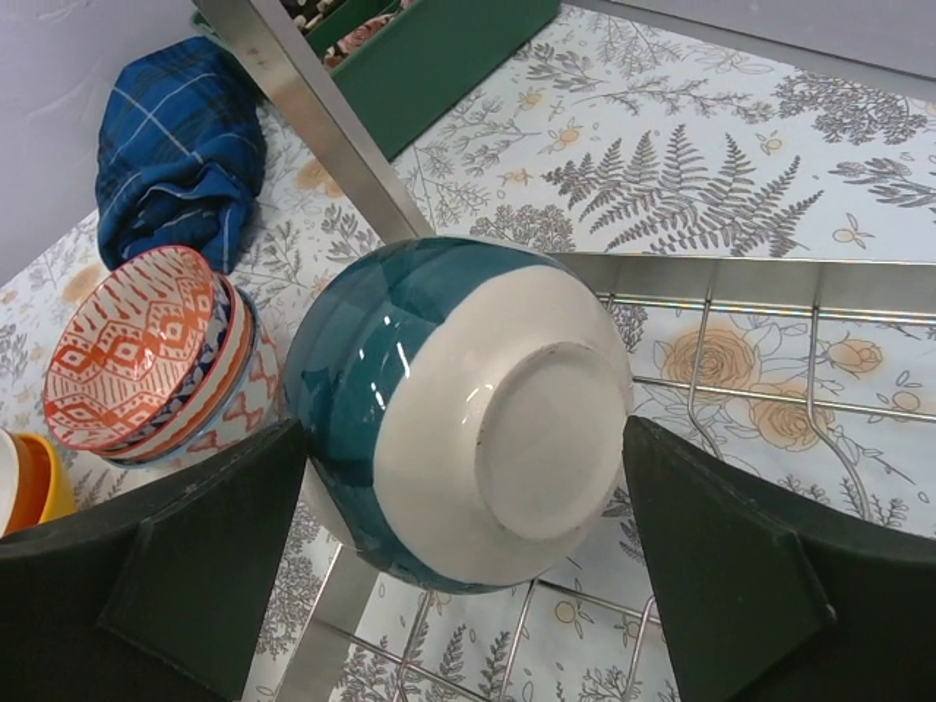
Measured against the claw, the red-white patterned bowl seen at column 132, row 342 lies left.
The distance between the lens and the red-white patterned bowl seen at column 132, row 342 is 34.5 centimeters.
